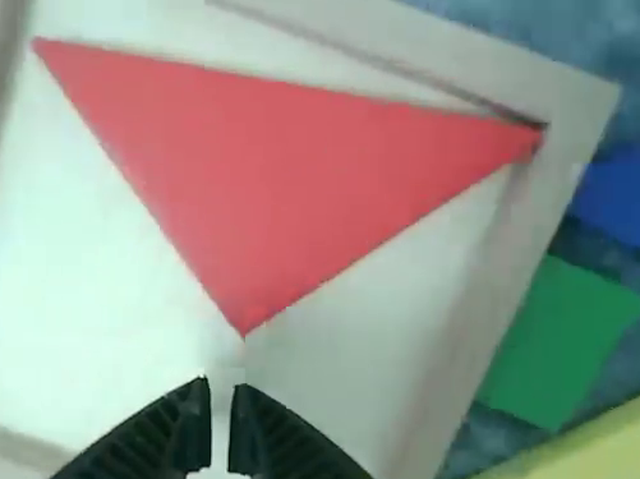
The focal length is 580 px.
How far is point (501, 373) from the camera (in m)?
0.13
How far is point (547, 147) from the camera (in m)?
0.12
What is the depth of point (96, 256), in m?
0.13
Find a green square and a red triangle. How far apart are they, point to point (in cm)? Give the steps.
Green square: pixel (575, 313), depth ≈ 12.4 cm
Red triangle: pixel (275, 182), depth ≈ 11.9 cm
Offset in the image plane ≈ 7.0 cm
Depth offset = 12.4 - 11.9 = 0.5 cm
Total distance = √(offset in the image plane² + depth offset²) = √(7.0² + 0.5²) = 7.0 cm
